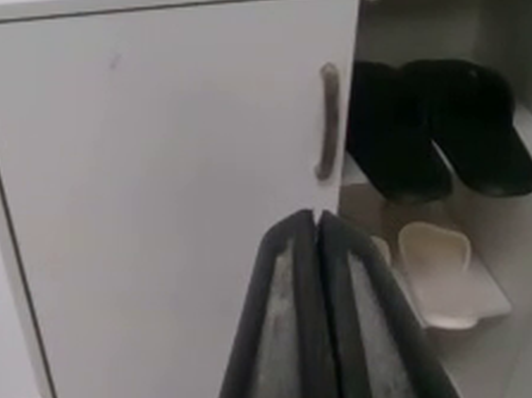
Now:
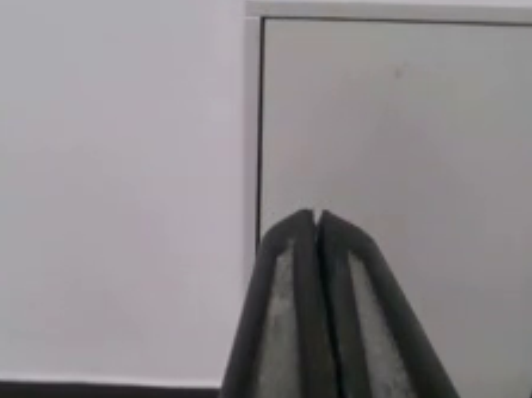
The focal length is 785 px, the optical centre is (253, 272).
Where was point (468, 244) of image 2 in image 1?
[224, 221]
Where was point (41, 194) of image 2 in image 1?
out of view
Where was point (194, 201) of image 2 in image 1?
out of view
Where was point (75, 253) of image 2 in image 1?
out of view
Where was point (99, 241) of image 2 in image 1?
out of view
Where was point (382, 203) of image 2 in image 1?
[130, 194]
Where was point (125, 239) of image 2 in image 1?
out of view
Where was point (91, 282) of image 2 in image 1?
out of view
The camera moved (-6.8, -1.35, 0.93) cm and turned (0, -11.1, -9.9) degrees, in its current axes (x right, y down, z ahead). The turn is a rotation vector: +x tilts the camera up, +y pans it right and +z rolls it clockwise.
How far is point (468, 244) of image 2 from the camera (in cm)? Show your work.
Match in image 1: (224, 221)
Lens distortion: small
With the camera's turn undone = (224, 221) rotated by (0, 11.1, 9.9) degrees = (386, 229)
Parallax in x = 386 - 468 = -82 px
Pixels from centre = 386 - 253 = 133 px
Depth = (focal length * move right - pixels from centre * move ahead) / parallax = (785 * (-6.8) - 133 * 0.93) / (-82) = (-5338 - 123.69) / (-82) = -5461.69 / (-82) = 66.6 cm
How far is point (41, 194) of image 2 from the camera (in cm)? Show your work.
Match in image 1: out of view, so can't triangulate
Depth: about 102.8 cm
